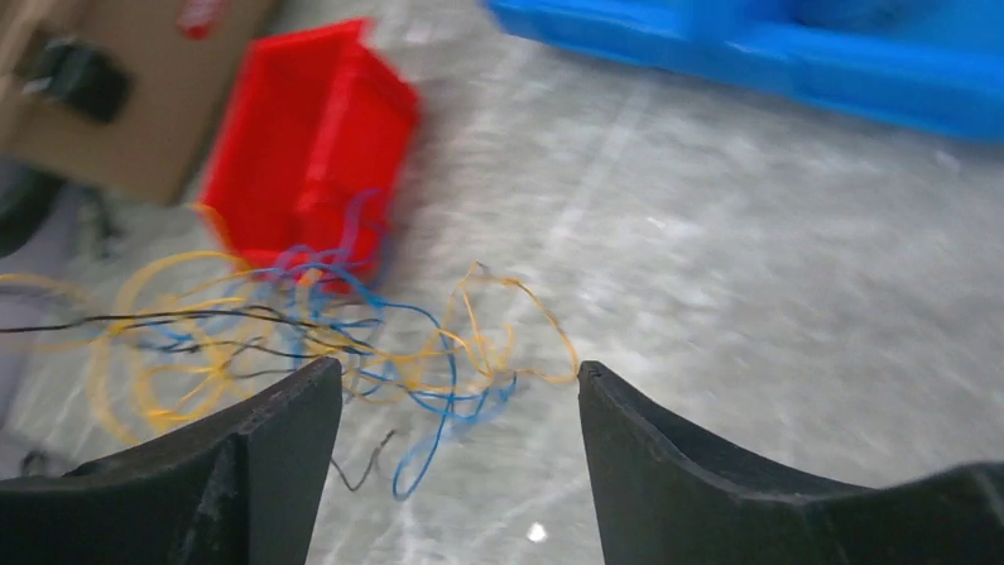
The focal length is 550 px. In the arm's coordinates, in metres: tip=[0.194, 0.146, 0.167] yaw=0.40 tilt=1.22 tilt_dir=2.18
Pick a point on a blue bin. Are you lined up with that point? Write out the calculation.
Blue bin: at (894, 62)
Spot straight below the gripper: (629, 416)
Offset right in the image ~ 0.132 m
Offset up in the image ~ 0.128 m
Image right, in the arm's axes = (cos(yaw), sin(yaw)) = (cos(0.40), sin(0.40)) = (0.921, 0.389)
Image up, in the arm's axes = (-sin(yaw), cos(yaw)) = (-0.389, 0.921)
Move = offset right * image right + offset up * image up = 0.132 * (0.921, 0.389) + 0.128 * (-0.389, 0.921) = (0.072, 0.169) m
Goal = tip + move = (0.194, 0.146) + (0.072, 0.169) = (0.266, 0.315) m
Distance to move = sqrt(0.072**2 + 0.169**2) = 0.184 m
Lined up (within 0.02 m)? 0.184 >= 0.02, so no
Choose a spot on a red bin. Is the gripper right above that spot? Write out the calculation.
Red bin: at (280, 158)
Spot straight below the gripper: (629, 416)
Offset right in the image ~ -0.256 m
Offset up in the image ~ 0.214 m
Image right, in the arm's axes = (cos(yaw), sin(yaw)) = (cos(0.40), sin(0.40)) = (0.921, 0.389)
Image up, in the arm's axes = (-sin(yaw), cos(yaw)) = (-0.389, 0.921)
Move = offset right * image right + offset up * image up = -0.256 * (0.921, 0.389) + 0.214 * (-0.389, 0.921) = (-0.319, 0.098) m
Goal = tip + move = (0.194, 0.146) + (-0.319, 0.098) = (-0.125, 0.244) m
Distance to move = sqrt((-0.319)**2 + 0.098**2) = 0.334 m
Lined up (within 0.02 m)? 0.334 >= 0.02, so no
